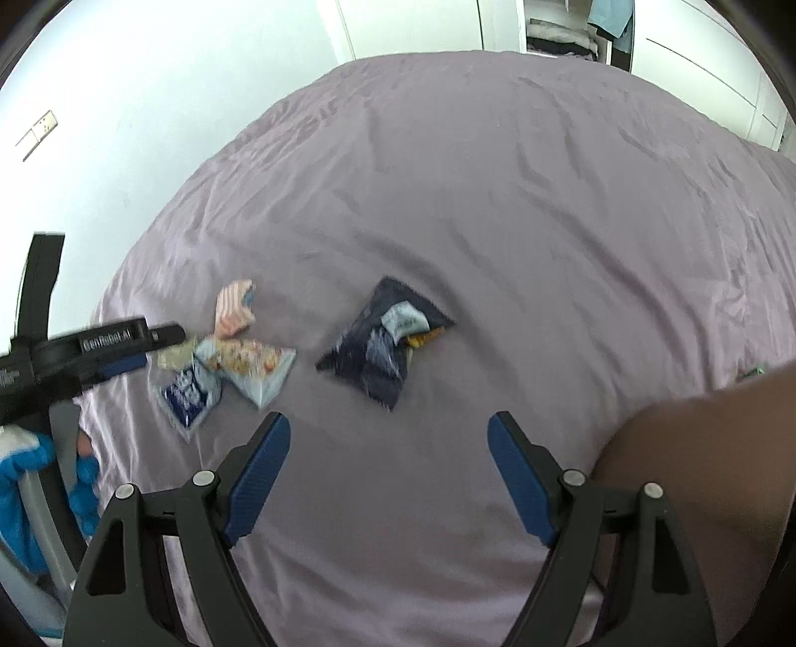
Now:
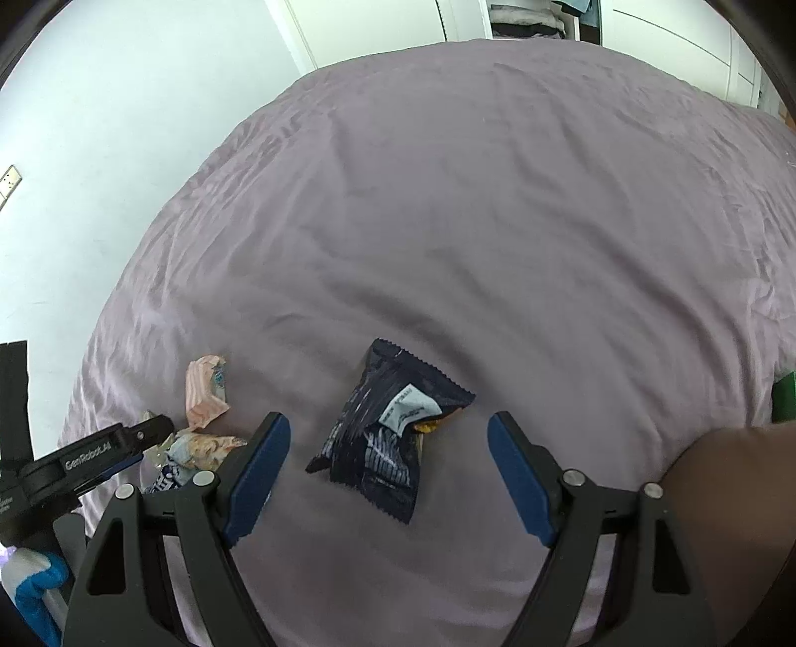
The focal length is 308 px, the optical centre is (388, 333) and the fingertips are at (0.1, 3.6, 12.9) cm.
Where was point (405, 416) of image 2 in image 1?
[401, 325]
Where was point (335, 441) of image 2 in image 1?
[343, 342]
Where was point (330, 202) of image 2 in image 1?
[359, 174]
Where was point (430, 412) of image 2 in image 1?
[420, 327]
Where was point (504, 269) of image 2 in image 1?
[492, 238]
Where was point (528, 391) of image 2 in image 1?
[500, 328]
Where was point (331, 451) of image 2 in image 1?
[339, 349]
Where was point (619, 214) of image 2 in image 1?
[598, 211]
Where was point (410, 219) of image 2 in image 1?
[423, 194]
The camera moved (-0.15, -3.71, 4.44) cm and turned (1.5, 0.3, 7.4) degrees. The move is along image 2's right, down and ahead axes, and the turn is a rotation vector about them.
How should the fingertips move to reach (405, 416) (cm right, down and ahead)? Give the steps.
In image 1: (401, 325)
Lens distortion: small
Corrected for the turn = (401, 325) rotated by (-1.5, -0.3, -7.4) degrees = (399, 332)
Parallax in y = 332 - 416 = -84 px
Pixels from centre = 332 - 333 = -1 px
Depth = (focal length · move down - pixels from centre · move ahead) / parallax = (308 · (-3.71) - (-1) · 4.44) / (-84) = (-1142.68 - (-4.44)) / (-84) = -1138.24 / (-84) = 13.6 cm
Right of the camera = (x - centre x) · depth / focal length = (405 - 388) · 13.6 / 308 = 0.8 cm
Down from the camera = (y - centre y) · depth / focal length = (416 - 333) · 13.6 / 308 = 3.7 cm
Offset = (right, down, depth) - fingertips = (0.8, 3.7, 13.6) - (0.1, 3.6, 12.9) = (0.7, 0.1, 0.7) cm
Between the fingers? maybe
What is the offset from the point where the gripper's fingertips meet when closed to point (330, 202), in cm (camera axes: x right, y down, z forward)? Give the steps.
In image 1: (359, 174)
Lens distortion: too large to triangulate
Estimated depth ≈ 23.9 cm
Right of the camera ≈ -4.9 cm
Down from the camera ≈ -11.1 cm
Offset = (right, down, depth) - fingertips = (-4.9, -11.1, 23.9) - (0.1, 3.6, 12.9) = (-5.0, -14.7, 11.0) cm
Between the fingers? no
